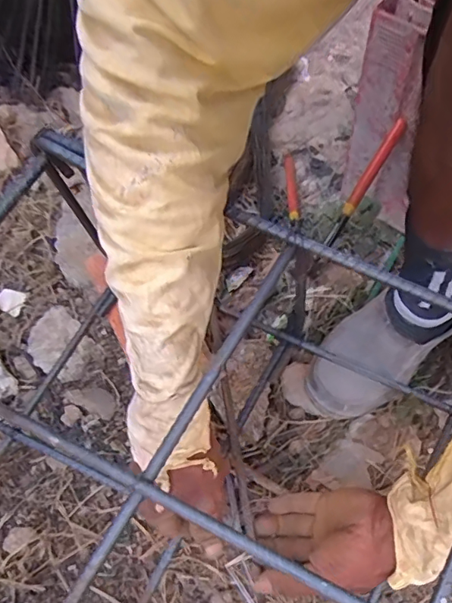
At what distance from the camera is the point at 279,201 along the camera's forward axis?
741mm

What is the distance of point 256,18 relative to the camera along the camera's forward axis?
0.253 metres

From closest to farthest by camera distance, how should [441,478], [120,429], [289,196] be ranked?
[441,478] < [120,429] < [289,196]

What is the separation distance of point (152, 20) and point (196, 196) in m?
0.082

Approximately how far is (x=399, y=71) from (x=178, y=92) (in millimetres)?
411

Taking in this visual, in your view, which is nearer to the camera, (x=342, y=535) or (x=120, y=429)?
(x=342, y=535)

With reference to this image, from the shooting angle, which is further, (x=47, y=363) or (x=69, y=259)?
(x=69, y=259)

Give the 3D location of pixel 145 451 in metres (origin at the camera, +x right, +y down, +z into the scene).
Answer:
(-0.057, 0.108, 0.347)

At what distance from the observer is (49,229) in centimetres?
69.6

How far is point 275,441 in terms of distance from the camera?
53.6 cm

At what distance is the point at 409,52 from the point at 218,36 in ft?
1.293

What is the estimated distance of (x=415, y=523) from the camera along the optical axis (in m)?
0.322

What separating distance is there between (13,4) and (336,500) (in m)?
0.771

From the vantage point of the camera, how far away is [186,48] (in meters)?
0.260

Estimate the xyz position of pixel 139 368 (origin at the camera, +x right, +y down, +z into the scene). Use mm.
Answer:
(-55, 46, 329)

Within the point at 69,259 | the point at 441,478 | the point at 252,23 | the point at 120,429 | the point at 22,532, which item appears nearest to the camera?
the point at 252,23

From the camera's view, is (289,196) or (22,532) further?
(289,196)

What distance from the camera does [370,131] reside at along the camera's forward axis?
0.651 m

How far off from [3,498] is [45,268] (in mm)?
287

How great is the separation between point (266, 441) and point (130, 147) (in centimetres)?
36.4

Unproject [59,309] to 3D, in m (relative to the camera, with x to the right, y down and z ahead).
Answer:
(-0.197, 0.015, 0.630)

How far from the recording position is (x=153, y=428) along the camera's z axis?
1.115 feet

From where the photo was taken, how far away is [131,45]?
255 mm
